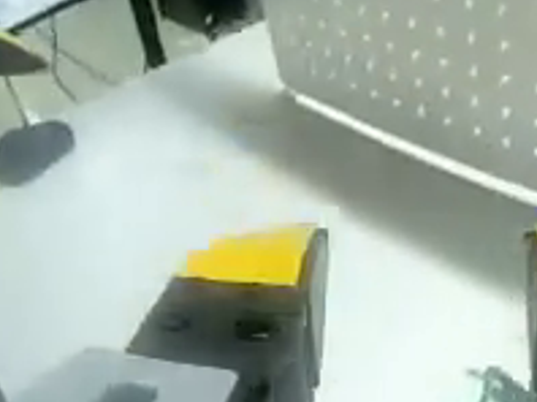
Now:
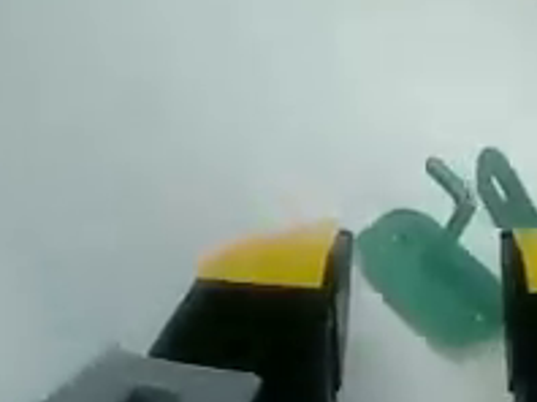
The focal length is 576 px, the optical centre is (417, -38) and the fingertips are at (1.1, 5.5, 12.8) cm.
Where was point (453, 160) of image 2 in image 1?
[478, 368]
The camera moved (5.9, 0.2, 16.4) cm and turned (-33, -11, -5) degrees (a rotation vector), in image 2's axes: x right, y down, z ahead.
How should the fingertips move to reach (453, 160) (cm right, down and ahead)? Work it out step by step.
Match in image 1: (478, 368)
Lens distortion: too large to triangulate
Depth by eye ≈ 16.1 cm
Right of the camera ≈ 1.0 cm
Down from the camera ≈ 5.8 cm
Offset = (right, down, depth) - fingertips = (1.0, 5.8, 16.1) - (1.1, 5.5, 12.8) = (-0.1, 0.3, 3.3) cm
Is that point where the fingertips would close? no
